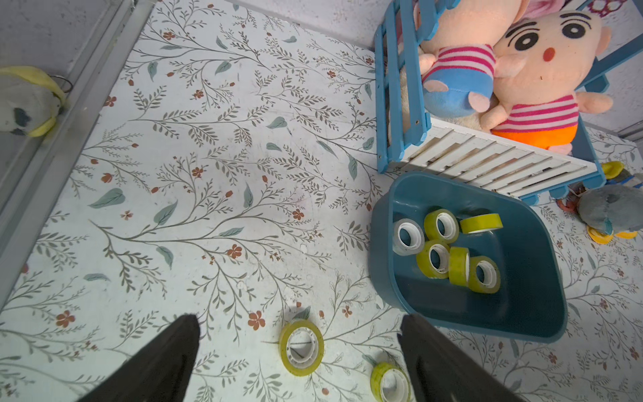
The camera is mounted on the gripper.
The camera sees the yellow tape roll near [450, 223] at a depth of 33.5 cm.
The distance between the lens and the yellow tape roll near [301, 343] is 25.2 cm.
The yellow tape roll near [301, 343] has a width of 4.6 cm.
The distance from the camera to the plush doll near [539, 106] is 31.0 cm.
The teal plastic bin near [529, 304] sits 31.6 cm from the camera.
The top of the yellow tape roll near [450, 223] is 1.5 cm above the table.
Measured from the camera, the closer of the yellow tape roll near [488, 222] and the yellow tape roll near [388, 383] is the yellow tape roll near [388, 383].
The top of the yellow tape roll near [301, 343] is 1.6 cm above the table.
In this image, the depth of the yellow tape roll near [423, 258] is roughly 30.8 cm.
